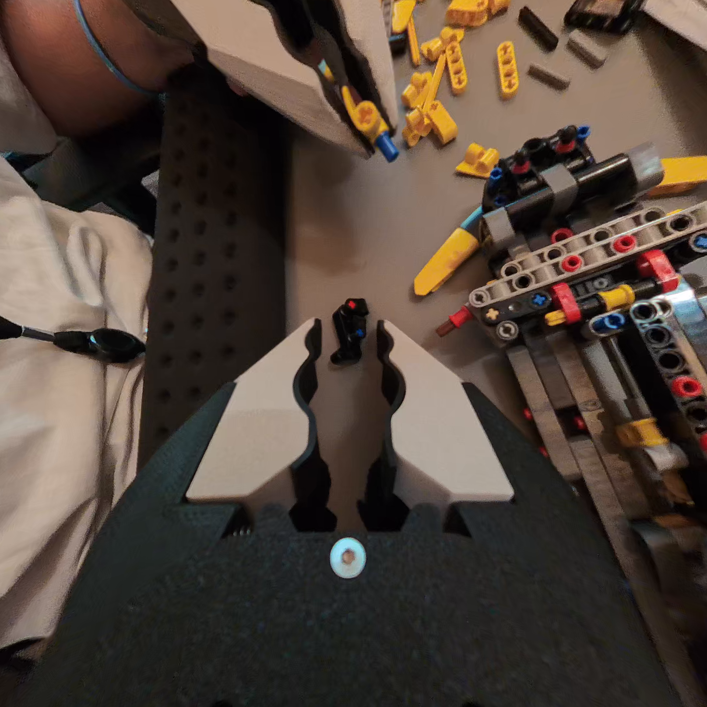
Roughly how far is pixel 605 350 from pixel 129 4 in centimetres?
21.6

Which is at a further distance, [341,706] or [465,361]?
[465,361]

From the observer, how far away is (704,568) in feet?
0.302

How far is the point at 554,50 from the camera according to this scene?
0.153 m

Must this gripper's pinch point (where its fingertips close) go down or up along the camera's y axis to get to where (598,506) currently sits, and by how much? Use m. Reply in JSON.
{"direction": "down", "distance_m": 0.071}

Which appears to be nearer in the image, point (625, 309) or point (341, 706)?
point (341, 706)

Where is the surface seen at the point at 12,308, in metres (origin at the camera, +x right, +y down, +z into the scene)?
(-0.224, -0.030, 0.195)

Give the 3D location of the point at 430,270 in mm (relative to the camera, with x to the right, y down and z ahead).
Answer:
(39, -42, 150)

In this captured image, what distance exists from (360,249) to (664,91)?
5.99 inches

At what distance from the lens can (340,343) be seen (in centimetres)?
15.7

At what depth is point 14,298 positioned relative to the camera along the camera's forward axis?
19.7 cm

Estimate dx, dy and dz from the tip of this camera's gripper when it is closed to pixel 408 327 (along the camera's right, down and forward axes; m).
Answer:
(0.030, 0.002, 0.004)

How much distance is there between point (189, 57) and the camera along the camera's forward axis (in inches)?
8.48

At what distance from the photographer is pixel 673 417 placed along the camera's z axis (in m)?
0.090

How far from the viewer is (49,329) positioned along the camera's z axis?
19.9 centimetres

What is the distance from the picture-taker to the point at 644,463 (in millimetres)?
113

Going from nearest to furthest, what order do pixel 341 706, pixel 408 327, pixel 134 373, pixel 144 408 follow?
1. pixel 341 706
2. pixel 408 327
3. pixel 144 408
4. pixel 134 373

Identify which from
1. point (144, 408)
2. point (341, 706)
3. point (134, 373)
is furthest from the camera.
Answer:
point (134, 373)

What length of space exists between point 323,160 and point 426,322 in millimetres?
129

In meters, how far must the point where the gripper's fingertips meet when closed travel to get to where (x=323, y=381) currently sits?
0.038

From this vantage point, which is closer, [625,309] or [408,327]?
[625,309]

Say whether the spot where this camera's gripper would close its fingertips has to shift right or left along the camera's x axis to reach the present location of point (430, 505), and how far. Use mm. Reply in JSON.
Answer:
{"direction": "right", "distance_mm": 16}

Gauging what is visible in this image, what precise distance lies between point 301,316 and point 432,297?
0.251 ft

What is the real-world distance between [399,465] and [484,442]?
23mm

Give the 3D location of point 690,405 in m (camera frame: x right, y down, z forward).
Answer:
(0.097, 0.015, 0.085)

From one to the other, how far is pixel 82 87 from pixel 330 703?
41.5cm

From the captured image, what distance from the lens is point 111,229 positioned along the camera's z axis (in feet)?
0.916
